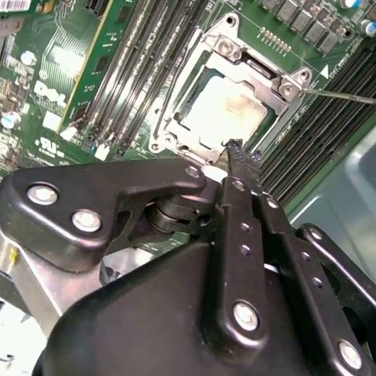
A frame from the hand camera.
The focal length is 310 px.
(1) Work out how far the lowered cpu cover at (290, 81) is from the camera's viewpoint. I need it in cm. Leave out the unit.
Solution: 18.6
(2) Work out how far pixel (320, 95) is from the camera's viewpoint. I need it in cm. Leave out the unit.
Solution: 18.8
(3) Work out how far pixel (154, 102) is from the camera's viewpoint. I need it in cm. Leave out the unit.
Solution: 20.2
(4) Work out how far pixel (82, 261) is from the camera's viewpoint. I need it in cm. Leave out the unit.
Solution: 7.0
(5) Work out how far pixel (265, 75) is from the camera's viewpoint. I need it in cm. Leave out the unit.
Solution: 18.5
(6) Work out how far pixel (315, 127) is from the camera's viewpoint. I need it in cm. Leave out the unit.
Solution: 20.3
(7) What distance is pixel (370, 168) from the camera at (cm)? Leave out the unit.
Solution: 19.6
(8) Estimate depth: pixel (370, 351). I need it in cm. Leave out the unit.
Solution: 8.4
